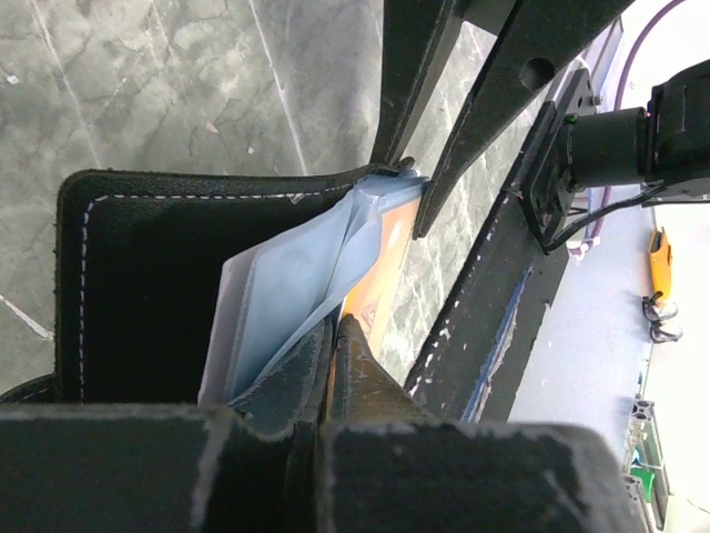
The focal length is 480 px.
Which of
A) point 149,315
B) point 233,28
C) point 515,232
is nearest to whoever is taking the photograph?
point 149,315

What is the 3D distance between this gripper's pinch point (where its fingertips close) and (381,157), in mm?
59

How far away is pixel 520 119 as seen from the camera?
36.9 centimetres

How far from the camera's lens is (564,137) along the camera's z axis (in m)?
0.398

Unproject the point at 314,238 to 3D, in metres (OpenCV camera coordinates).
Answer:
(-0.009, -0.006, 0.109)

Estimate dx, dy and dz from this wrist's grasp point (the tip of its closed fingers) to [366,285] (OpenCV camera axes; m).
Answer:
(0.008, -0.012, 0.000)

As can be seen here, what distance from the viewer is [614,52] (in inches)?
21.88

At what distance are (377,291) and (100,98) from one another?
0.103 meters

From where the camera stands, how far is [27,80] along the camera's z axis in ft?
0.417

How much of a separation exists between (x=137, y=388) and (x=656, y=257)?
0.829 meters

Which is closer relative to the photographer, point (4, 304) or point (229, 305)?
point (229, 305)

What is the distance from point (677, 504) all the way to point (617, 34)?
789 millimetres

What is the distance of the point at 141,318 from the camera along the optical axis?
0.319 feet

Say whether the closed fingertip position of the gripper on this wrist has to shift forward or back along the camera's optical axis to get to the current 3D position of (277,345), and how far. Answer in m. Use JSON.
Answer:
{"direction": "back", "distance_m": 0.043}

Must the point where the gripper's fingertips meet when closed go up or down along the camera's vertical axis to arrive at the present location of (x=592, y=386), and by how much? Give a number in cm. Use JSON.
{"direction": "down", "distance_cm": 11.7}

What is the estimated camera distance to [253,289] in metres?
0.093

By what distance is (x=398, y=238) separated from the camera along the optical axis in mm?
164

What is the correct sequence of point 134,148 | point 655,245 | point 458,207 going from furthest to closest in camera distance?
1. point 655,245
2. point 458,207
3. point 134,148

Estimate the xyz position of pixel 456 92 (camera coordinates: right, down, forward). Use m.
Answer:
(0.063, -0.107, 0.295)

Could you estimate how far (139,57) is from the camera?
149mm

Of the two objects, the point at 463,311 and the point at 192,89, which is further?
the point at 463,311

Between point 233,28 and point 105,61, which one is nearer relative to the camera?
point 105,61

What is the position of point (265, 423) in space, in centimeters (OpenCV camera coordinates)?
(-1.3, 2.3, 7.0)

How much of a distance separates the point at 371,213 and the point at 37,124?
3.68 inches

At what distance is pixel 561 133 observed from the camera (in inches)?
15.78

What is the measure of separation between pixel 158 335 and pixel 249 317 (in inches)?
0.87
